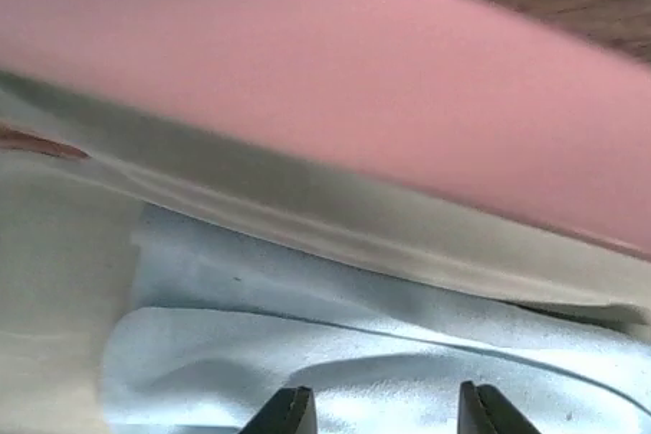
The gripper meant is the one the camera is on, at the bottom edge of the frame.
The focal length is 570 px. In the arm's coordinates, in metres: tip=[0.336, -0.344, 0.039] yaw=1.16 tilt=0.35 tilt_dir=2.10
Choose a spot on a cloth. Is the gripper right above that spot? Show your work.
Cloth: at (240, 316)
Going straight down, the gripper lands at: (362, 357)
Gap right in the image ≈ -0.025 m
Gap up in the image ≈ 0.011 m
Image right, in the arm's axes = (cos(yaw), sin(yaw)) = (cos(1.16), sin(1.16)) = (0.399, 0.917)
Image up, in the arm's axes = (-sin(yaw), cos(yaw)) = (-0.917, 0.399)
Move = gap right * image right + gap up * image up = -0.025 * (0.399, 0.917) + 0.011 * (-0.917, 0.399) = (-0.020, -0.019) m
Target = tip + move = (0.336, -0.344) + (-0.020, -0.019) = (0.316, -0.363) m
Length of the move = sqrt((-0.020)^2 + (-0.019)^2) = 0.028 m
Lined up (within 0.02 m)? 0.028 >= 0.02, so no
